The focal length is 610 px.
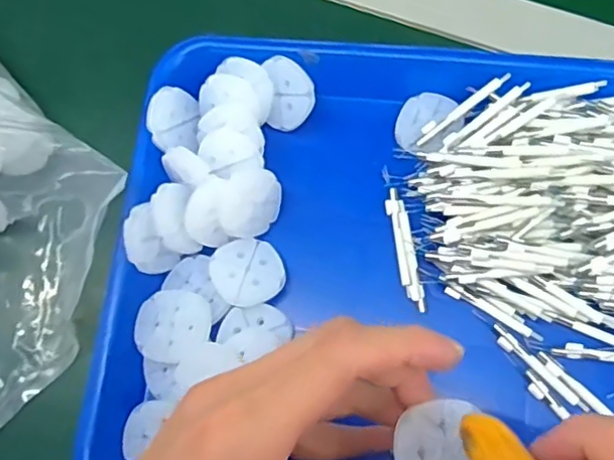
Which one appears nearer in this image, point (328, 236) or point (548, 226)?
point (548, 226)

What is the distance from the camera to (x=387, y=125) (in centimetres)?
33.4

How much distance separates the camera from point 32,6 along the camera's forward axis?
0.461m

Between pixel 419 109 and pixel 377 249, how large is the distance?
8.1 centimetres

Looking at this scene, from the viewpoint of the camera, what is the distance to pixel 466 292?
0.300 metres

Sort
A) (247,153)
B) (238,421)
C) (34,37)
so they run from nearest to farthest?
(238,421) → (247,153) → (34,37)

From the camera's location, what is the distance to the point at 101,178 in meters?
0.284

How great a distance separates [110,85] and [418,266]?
0.267 m

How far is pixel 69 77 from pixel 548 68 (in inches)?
11.85

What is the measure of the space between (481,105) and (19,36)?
0.299m

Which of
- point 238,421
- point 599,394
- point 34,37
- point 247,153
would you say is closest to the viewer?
point 238,421

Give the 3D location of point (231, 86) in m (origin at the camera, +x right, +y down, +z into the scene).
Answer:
(-0.039, -0.075, 0.331)

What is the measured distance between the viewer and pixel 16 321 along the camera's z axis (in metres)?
0.338

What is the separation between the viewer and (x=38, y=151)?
0.354 m

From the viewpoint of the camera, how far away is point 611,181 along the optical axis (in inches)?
11.08

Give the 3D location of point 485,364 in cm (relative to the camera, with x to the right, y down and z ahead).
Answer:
(8.9, 6.7, 29.2)

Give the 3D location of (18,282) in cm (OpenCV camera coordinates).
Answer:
(-15.2, 2.9, 34.2)

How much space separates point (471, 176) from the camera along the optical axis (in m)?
0.300

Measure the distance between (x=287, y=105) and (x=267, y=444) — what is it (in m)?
0.203

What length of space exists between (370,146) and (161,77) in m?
0.116

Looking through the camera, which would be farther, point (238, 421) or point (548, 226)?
point (548, 226)

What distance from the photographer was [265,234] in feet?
1.070

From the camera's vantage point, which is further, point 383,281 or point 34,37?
point 34,37
